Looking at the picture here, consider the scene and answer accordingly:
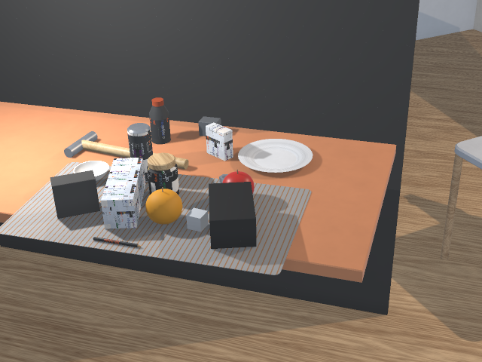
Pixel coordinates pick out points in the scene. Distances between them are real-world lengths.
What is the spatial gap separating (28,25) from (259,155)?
0.930 meters

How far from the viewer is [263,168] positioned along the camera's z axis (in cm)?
162.5

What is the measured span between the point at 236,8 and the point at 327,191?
64.5 cm

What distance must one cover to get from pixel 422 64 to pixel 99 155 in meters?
3.085

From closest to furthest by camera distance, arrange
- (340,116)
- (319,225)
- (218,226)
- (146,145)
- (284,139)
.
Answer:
(218,226) → (319,225) → (146,145) → (284,139) → (340,116)

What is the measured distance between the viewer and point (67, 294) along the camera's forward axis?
237.1cm

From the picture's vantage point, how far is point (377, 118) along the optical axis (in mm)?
1916

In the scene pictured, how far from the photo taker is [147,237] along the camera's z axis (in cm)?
139.4

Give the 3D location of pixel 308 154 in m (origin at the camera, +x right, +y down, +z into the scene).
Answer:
(0.167, -0.066, 1.680)

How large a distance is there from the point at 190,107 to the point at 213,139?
0.426 meters

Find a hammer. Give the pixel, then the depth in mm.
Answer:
[107, 148], 1720 mm

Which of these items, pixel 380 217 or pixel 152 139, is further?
pixel 380 217

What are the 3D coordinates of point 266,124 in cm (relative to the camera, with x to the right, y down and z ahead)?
(7.8, -16.8, 203.4)

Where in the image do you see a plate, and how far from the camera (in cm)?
[275, 155], 169.8 cm

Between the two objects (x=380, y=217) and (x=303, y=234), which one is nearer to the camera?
(x=303, y=234)

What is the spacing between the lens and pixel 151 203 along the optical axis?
1403 mm

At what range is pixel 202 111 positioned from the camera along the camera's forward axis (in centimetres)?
208.1

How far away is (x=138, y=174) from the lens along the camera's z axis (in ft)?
4.879

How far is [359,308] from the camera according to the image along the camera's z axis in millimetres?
2252
